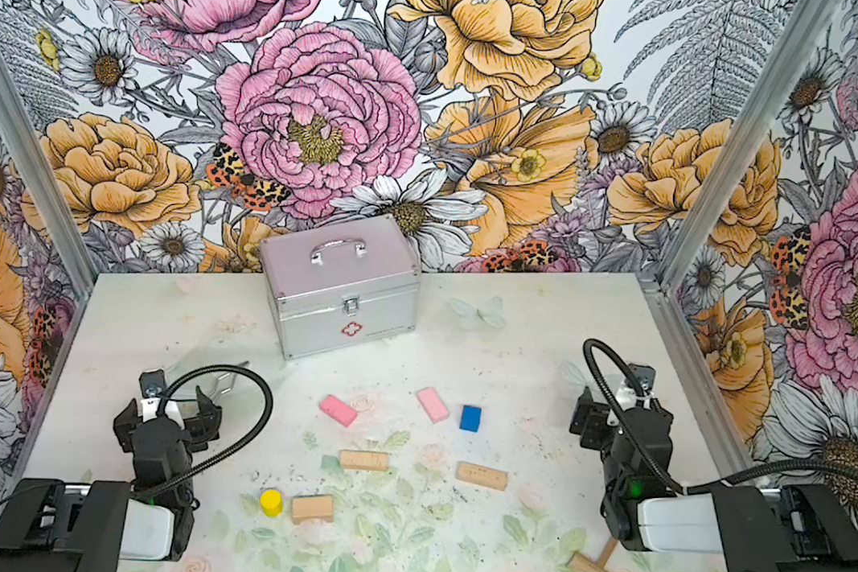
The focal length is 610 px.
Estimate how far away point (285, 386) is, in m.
1.070
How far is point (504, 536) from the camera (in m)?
0.903
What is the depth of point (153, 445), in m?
0.718
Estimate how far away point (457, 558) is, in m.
0.879
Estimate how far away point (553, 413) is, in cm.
105.8
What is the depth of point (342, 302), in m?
1.028
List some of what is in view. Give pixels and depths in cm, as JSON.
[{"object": "hot pink rectangular block", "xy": [334, 408], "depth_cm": 103.1}, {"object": "natural wood block", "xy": [351, 458], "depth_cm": 96.7}, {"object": "natural wood block", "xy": [494, 478], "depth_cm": 94.7}, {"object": "yellow cylinder block", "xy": [271, 503], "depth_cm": 90.5}, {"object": "short natural wood block", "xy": [317, 508], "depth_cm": 90.2}]
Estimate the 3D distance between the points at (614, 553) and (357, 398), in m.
0.457
